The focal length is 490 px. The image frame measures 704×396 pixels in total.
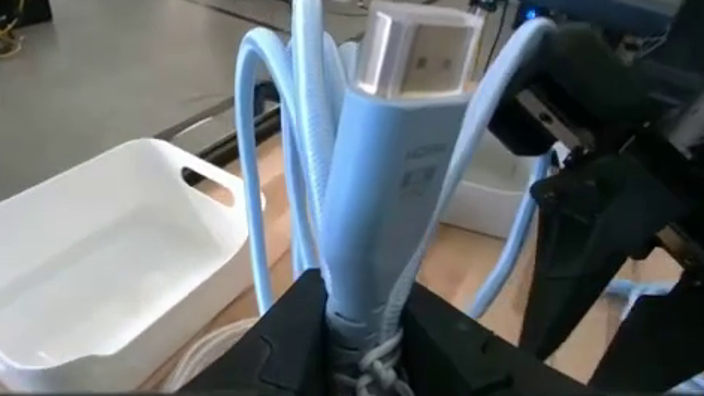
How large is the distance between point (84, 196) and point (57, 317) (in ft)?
0.302

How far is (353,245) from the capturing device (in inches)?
2.94

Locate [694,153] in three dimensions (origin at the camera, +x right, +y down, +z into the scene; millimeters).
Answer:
(123, -16, 186)

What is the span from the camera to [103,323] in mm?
341

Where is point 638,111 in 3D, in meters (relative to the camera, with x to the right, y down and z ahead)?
(0.101, -0.031, 0.180)

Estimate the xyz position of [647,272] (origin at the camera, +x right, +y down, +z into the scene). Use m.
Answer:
(0.289, 0.074, 0.497)

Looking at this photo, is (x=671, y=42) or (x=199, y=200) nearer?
(x=199, y=200)

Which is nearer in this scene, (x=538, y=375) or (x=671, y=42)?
(x=538, y=375)

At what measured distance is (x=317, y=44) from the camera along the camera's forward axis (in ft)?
0.305

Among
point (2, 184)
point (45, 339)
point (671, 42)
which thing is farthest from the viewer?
point (2, 184)

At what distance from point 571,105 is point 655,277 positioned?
0.393m

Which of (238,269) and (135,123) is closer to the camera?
(238,269)

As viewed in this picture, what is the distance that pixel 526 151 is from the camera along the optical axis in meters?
0.213

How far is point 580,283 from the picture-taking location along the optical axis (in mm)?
182

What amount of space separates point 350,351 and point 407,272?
1.7cm

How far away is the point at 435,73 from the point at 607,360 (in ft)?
0.614

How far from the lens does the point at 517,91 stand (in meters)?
0.182

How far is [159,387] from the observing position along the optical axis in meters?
0.317

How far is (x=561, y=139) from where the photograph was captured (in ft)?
0.630

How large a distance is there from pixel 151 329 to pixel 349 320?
0.240m

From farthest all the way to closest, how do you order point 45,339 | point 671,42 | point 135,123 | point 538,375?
point 135,123 → point 671,42 → point 45,339 → point 538,375

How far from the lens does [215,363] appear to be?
65mm
